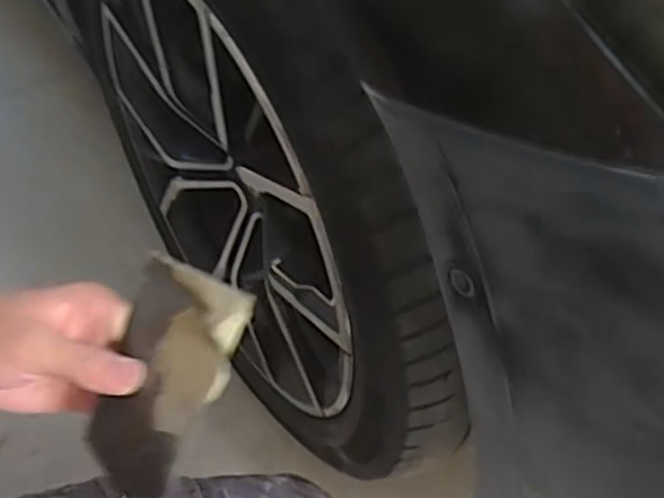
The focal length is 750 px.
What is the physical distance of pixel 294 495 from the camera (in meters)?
0.631

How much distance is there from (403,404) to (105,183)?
0.839m

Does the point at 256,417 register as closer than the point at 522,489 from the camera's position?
No

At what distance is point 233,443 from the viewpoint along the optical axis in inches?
35.74

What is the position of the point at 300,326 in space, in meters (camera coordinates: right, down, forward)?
(-0.029, 0.072, 0.690)

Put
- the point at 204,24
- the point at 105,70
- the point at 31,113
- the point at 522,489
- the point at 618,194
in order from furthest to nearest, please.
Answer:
the point at 31,113
the point at 105,70
the point at 204,24
the point at 522,489
the point at 618,194

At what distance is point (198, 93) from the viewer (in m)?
0.697

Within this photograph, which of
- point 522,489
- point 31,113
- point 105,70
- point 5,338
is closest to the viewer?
point 5,338

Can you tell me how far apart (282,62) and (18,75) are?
1007mm

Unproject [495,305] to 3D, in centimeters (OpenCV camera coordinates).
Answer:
(8.1, 2.8, 37.2)

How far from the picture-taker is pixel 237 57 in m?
0.537

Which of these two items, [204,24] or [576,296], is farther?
[204,24]

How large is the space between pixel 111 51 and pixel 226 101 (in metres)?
0.280

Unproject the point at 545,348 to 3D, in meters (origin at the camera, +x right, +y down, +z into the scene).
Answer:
(0.104, 0.048, 0.366)

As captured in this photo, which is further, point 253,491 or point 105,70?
point 105,70

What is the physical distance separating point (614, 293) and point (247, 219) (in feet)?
1.702

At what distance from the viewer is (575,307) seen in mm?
339

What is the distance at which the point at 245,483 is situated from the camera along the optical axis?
622 millimetres

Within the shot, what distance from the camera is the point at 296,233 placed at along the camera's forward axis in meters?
0.743

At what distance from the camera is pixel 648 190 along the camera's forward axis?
30.3 centimetres

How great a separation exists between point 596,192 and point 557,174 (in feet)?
0.060

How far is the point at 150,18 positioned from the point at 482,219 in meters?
0.458

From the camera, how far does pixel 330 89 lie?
0.471m
